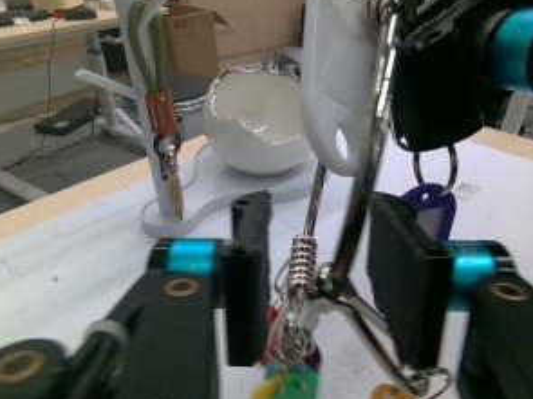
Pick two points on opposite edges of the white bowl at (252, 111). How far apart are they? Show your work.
Physical span ≈ 12.5 cm
Edge pixels: (245, 68), (263, 175)
Apparent span = √((263 - 245)² + (175 - 68)²) = 109 px
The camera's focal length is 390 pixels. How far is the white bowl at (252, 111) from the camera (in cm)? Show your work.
Depth = focal length · physical span / apparent span = 390 · 12.5 / 109 = 44.7 cm
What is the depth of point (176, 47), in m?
2.092
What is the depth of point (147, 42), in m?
0.293
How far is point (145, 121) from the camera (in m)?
0.326
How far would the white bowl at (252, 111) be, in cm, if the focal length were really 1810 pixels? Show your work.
Depth = focal length · physical span / apparent span = 1810 · 12.5 / 109 = 207.6 cm
